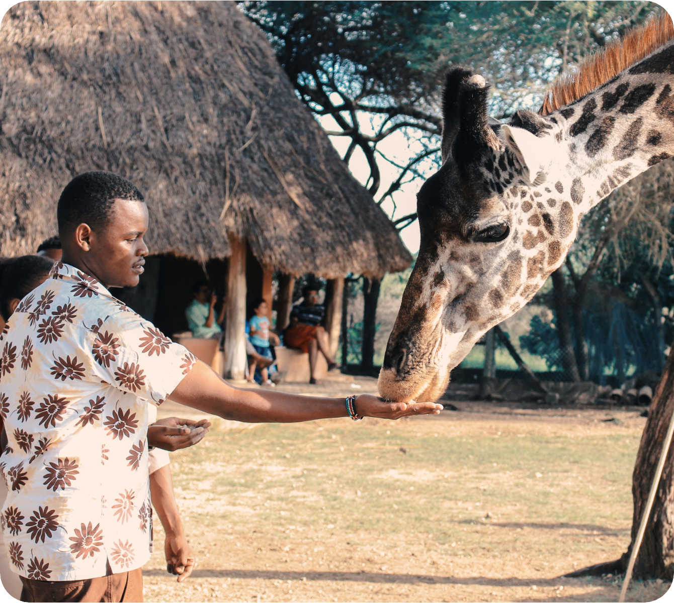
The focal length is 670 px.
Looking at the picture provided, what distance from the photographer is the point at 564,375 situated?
1291cm

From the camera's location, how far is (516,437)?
31.1 feet

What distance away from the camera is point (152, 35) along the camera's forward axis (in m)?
10.2

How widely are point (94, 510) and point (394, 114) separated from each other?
14075mm

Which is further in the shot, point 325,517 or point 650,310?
point 650,310

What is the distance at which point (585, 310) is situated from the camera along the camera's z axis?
1354 centimetres

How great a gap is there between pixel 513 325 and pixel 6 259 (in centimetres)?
1774

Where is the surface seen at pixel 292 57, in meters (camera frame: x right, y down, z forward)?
(-0.99, -5.50, 15.07)

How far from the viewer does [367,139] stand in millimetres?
16422

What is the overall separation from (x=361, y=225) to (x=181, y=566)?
8978 millimetres

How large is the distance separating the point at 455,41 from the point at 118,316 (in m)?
10.9

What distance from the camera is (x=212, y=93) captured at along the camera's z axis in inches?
401

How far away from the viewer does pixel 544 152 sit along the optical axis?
7.32ft

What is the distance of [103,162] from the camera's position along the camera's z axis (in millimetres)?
8938

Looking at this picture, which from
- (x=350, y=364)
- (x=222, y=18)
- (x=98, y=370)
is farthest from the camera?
(x=350, y=364)

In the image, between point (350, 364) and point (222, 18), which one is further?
point (350, 364)

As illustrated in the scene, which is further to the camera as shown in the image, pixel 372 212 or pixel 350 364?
pixel 350 364

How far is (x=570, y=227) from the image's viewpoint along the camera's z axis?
2.37 metres

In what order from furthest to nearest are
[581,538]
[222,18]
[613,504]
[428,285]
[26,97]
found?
1. [222,18]
2. [26,97]
3. [613,504]
4. [581,538]
5. [428,285]

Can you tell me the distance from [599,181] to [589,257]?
11.9 m

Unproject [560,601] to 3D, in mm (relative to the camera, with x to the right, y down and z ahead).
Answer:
(1293, 1738, 3881)

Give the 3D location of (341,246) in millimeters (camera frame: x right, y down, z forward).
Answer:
(66, -848, 10328)

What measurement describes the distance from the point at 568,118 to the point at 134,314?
1.67m
